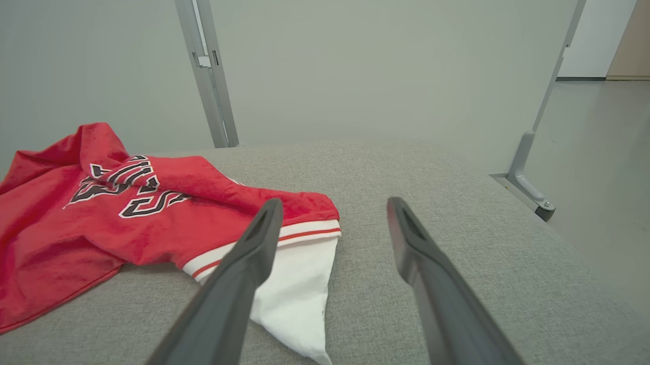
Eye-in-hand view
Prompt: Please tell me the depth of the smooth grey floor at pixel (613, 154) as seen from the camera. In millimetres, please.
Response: 1265

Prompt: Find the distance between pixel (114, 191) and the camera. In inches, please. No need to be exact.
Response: 11

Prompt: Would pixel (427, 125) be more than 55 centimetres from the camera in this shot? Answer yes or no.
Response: Yes.

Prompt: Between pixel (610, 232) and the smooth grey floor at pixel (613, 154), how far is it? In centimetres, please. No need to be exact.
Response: 75

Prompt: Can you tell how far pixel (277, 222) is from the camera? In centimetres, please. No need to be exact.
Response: 10

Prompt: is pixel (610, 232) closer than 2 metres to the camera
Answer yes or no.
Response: Yes.

